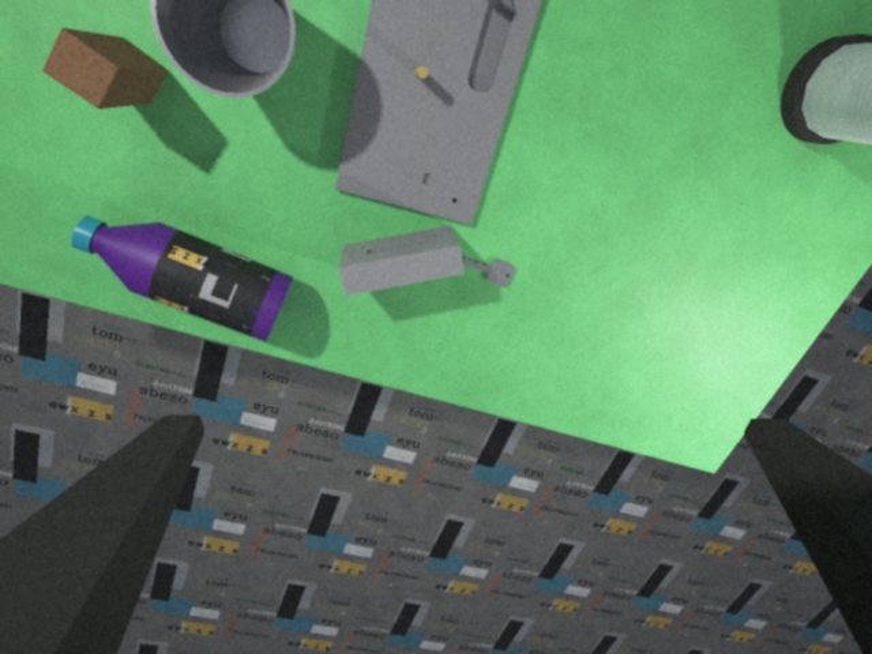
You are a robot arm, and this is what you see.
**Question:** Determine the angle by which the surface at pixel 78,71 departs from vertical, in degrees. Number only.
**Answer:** 90

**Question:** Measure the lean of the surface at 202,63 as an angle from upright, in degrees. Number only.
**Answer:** 8

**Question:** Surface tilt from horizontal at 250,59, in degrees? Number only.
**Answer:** 0

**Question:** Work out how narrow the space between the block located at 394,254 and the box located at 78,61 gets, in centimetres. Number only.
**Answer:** 19.5

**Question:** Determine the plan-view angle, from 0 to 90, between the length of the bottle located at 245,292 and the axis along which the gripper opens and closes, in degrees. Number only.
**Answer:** 26

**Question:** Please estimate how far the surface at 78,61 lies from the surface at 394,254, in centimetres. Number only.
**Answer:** 25.1

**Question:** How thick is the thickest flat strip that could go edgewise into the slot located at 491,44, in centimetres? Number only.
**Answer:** 2.3

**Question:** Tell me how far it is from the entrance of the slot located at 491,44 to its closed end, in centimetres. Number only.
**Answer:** 0.8

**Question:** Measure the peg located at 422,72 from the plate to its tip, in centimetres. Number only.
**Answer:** 3.6

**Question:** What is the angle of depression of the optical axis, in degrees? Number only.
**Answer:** 64

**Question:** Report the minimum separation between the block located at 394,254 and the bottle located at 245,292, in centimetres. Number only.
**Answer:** 4.9

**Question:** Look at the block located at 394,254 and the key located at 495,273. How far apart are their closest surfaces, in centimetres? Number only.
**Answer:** 1.1

